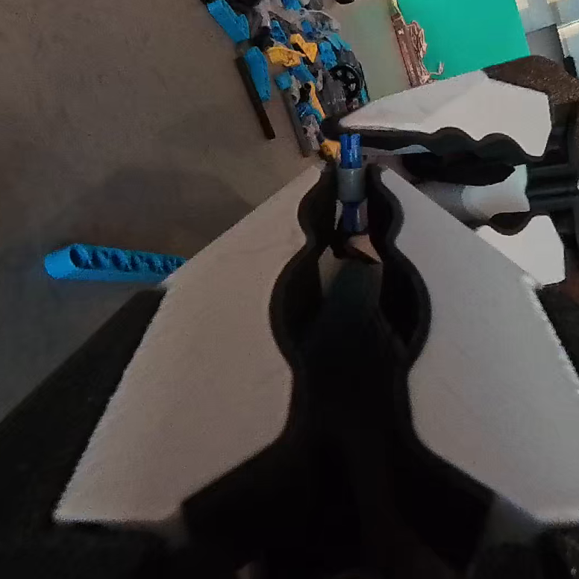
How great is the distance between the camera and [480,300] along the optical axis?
0.298 ft

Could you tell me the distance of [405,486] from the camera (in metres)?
0.078

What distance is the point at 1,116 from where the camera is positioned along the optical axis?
164 millimetres

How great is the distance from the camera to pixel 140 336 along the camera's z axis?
0.090 m

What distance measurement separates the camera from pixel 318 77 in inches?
17.64

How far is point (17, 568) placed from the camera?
0.066 metres

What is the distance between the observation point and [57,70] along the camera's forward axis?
188 mm
